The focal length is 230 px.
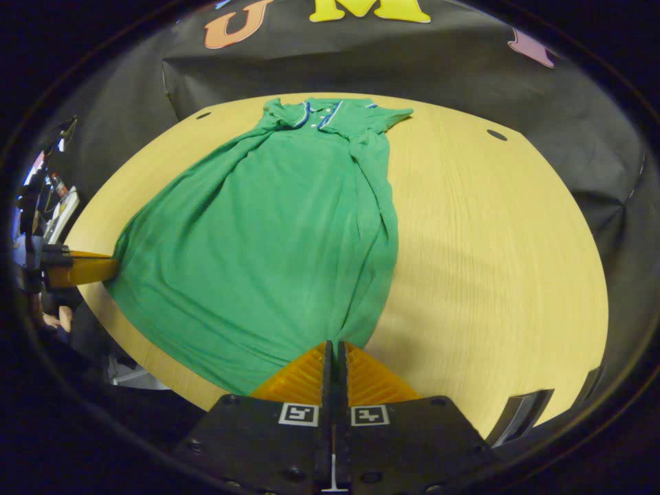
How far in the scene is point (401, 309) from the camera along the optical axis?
0.16m

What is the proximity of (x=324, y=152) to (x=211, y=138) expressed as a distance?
0.898 feet

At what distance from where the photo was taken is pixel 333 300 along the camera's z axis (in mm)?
164

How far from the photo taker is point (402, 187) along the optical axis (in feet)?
0.76

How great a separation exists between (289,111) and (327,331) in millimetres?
452

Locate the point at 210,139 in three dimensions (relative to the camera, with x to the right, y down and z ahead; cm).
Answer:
(-24.5, -25.0, 34.9)

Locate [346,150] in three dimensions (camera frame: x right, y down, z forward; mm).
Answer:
(21, -152, 275)

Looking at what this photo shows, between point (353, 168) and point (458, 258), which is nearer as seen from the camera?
point (458, 258)

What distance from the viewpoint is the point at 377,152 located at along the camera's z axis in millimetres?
270

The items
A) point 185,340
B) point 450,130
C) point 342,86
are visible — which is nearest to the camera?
point 185,340

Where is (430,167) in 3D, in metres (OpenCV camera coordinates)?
(0.133, -0.123, 0.254)

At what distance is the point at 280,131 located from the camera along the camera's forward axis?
12.76 inches

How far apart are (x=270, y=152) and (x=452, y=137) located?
1.045ft

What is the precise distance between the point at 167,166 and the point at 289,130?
0.25 metres

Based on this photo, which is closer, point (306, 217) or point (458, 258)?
point (458, 258)

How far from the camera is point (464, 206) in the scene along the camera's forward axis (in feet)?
0.70

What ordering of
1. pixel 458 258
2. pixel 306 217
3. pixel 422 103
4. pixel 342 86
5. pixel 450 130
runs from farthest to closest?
pixel 342 86 → pixel 422 103 → pixel 450 130 → pixel 306 217 → pixel 458 258

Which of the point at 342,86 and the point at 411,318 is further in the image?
the point at 342,86

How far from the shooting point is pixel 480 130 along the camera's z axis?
35.0 centimetres

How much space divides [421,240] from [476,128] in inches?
16.84

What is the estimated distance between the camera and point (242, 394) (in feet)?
0.39

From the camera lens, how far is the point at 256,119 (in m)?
0.38

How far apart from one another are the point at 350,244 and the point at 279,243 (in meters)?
0.06
